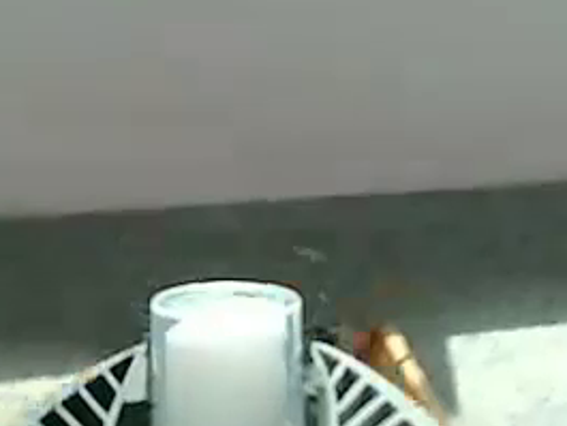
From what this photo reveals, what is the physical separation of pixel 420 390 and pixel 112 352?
5.97 inches

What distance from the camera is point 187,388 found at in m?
0.118

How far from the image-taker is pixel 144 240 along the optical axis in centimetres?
53.6

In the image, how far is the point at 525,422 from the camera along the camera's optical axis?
48.0 centimetres

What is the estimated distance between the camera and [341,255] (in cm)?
55.0

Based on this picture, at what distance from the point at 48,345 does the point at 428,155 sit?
0.262m

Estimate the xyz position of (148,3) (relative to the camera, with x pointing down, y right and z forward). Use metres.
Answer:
(-0.105, -0.068, 0.482)

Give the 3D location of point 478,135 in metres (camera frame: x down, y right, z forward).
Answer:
(-0.047, 0.117, 0.600)

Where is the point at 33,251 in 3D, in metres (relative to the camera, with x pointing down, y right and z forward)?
(0.021, -0.137, 0.519)

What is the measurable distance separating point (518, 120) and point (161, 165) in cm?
21.9

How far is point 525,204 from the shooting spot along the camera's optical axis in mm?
607

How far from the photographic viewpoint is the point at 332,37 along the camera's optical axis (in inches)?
20.67

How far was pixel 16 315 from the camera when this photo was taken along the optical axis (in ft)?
1.588

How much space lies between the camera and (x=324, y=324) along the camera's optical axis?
508mm

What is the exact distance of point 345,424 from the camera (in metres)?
0.116

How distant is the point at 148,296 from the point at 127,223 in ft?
0.187

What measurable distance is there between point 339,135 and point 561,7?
13.9 cm
